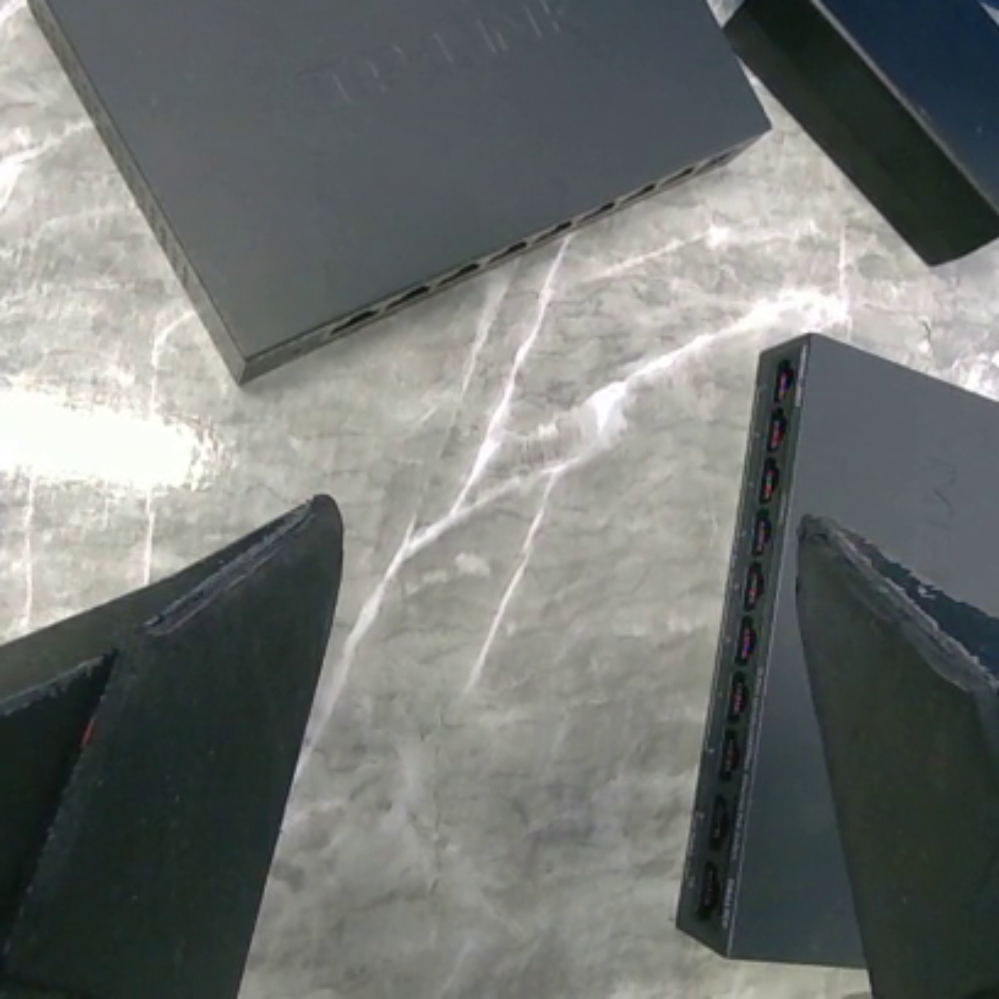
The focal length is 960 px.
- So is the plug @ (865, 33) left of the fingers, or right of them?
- Right.
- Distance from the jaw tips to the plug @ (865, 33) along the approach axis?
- 0.182 m.
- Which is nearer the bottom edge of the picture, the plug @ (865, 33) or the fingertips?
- The fingertips.
